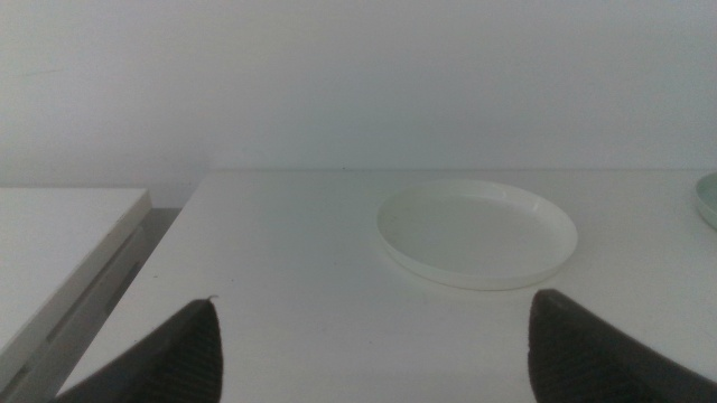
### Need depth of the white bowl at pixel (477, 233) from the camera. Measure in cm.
Estimated at 48.9 cm.

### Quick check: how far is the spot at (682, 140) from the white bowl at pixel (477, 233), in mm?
331 mm or so.

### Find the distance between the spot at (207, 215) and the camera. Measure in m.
0.533 m.

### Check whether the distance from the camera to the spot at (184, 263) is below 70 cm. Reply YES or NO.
YES

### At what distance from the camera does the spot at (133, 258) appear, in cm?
Depth: 54.1 cm.

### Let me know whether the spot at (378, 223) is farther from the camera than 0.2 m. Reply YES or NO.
YES

